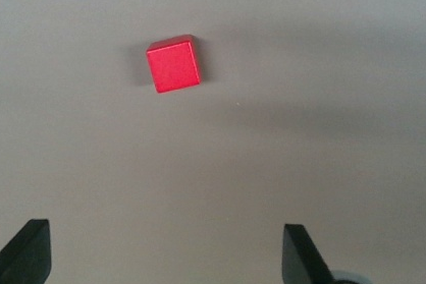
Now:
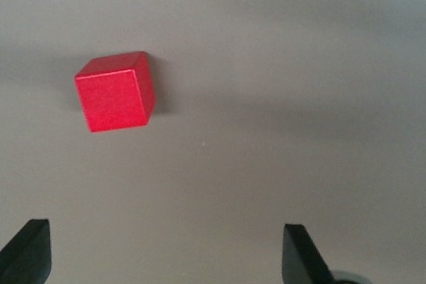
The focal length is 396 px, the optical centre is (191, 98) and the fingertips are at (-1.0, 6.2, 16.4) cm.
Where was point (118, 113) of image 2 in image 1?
[178, 76]
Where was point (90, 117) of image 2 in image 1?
[157, 80]
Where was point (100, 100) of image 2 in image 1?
[165, 67]
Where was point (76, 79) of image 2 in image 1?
[147, 53]
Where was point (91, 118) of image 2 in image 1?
[158, 81]
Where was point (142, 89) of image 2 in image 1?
[195, 58]
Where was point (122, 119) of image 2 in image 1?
[181, 80]
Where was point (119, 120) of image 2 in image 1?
[179, 81]
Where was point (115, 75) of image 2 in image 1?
[176, 47]
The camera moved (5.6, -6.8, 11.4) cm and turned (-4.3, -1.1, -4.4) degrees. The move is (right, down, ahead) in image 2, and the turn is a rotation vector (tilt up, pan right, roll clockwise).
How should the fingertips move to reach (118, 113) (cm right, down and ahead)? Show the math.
Match in image 1: (178, 76)
Lens distortion: small
Without the rotation = (178, 76) rotated by (4.3, 1.1, 4.4) degrees = (188, 45)
Parallax in x = 188 - 118 = 70 px
Pixels from centre = 188 - 191 = -3 px
Depth = (focal length × move right - pixels from centre × move ahead) / parallax = (396 × 5.6 - (-3) × 11.4) / 70 = (2217.6 - (-34.2)) / 70 = 2251.8 / 70 = 32.2 cm
Right of the camera = (x - centre x) × depth / focal length = (118 - 191) × 32.2 / 396 = -5.9 cm
Down from the camera = (y - centre y) × depth / focal length = (113 - 98) × 32.2 / 396 = 1.2 cm
Offset = (right, down, depth) - fingertips = (-5.9, 1.2, 32.2) - (-1.0, 6.2, 16.4) = (-4.9, -5.0, 15.8) cm
Would the fingertips close on that exact spot? no
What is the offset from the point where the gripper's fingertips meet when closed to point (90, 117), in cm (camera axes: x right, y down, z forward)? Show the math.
Match in image 1: (157, 80)
Lens distortion: small
Without the rotation = (157, 80) rotated by (4.3, 1.1, 4.4) degrees = (167, 48)
Parallax in x = 167 - 90 = 77 px
Pixels from centre = 167 - 191 = -24 px
Depth = (focal length × move right - pixels from centre × move ahead) / parallax = (396 × 5.6 - (-24) × 11.4) / 77 = (2217.6 - (-273.6)) / 77 = 2491.2 / 77 = 32.4 cm
Right of the camera = (x - centre x) × depth / focal length = (90 - 191) × 32.4 / 396 = -8.3 cm
Down from the camera = (y - centre y) × depth / focal length = (117 - 98) × 32.4 / 396 = 1.6 cm
Offset = (right, down, depth) - fingertips = (-8.3, 1.6, 32.4) - (-1.0, 6.2, 16.4) = (-7.3, -4.6, 16.0) cm
Would the fingertips close on that exact spot? no
